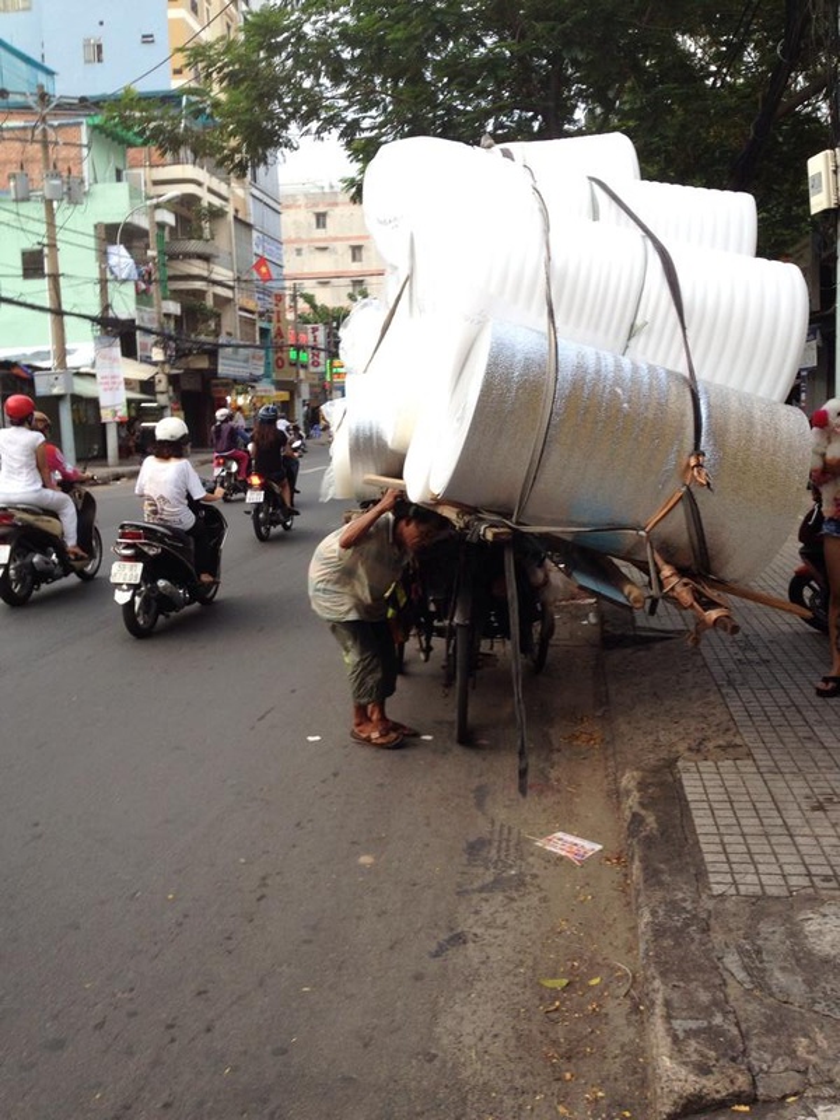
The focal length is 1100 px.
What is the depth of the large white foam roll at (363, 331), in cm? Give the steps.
Edges: (371, 297), (346, 373)
Physical span ≈ 41.7 cm
Span in pixels = √((371 − 346)² + (373 − 297)²) = 80 px
Depth = focal length × physical span / span in pixels = 1100 × 41.7 / 80 = 573.4 cm
